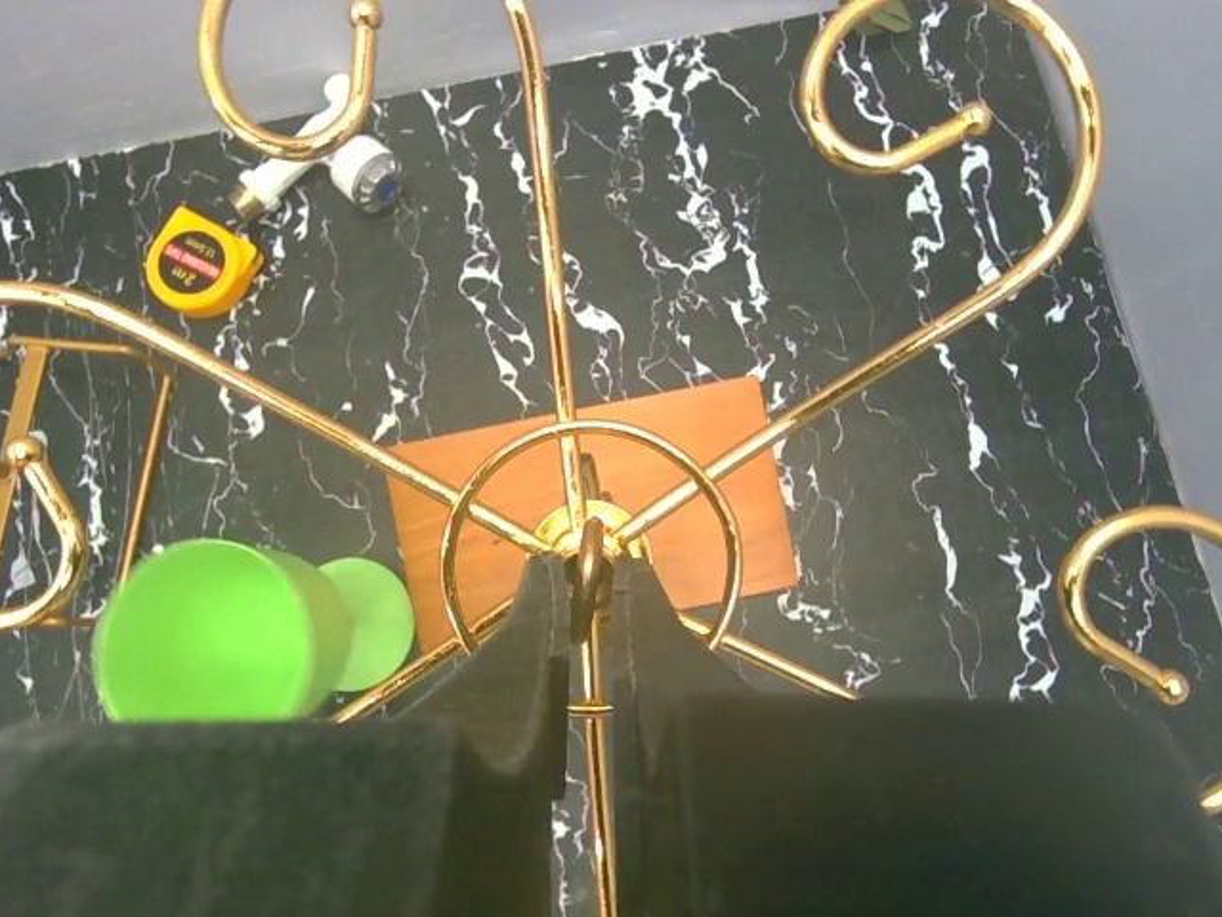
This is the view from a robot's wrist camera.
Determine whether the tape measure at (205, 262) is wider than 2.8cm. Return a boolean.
True
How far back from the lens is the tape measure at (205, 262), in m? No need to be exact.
From where the picture was taken, the tape measure at (205, 262) is about 0.49m away.
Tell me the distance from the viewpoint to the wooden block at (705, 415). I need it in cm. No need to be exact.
The range from the camera to the wooden block at (705, 415) is 50cm.
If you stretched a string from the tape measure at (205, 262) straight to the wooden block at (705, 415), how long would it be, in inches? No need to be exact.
As the crow flies, the tape measure at (205, 262) to the wooden block at (705, 415) is 12in.
